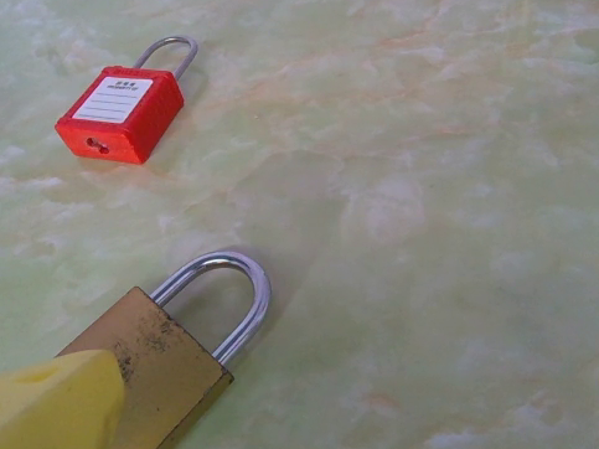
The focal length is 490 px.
If the gripper's shell got scuffed by the keyhole, which side, right or left in the camera's view, would the scuff least likely be on?
right
From the camera's view, which side of the gripper is the keyhole not on, right or left?
right
